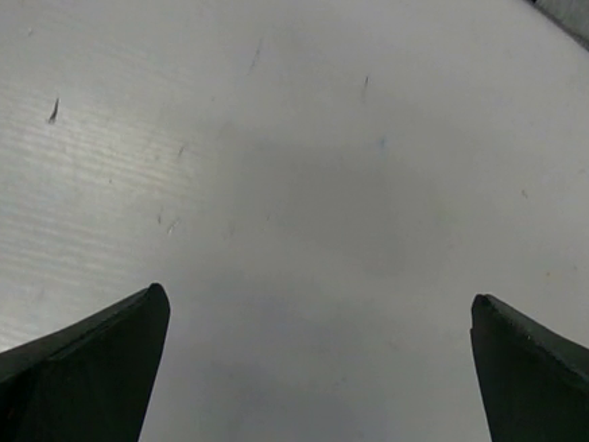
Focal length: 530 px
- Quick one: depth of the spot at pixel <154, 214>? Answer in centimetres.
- Roughly 28.2 centimetres.
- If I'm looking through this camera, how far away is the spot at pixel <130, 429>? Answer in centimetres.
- Approximately 12.6 centimetres.
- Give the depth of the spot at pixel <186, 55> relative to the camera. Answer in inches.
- Looks like 11.3 inches.
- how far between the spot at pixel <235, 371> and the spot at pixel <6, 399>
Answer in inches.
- I get 8.5 inches.
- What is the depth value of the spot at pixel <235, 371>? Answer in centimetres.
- It's 28.9 centimetres away.
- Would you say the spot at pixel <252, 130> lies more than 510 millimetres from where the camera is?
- No.
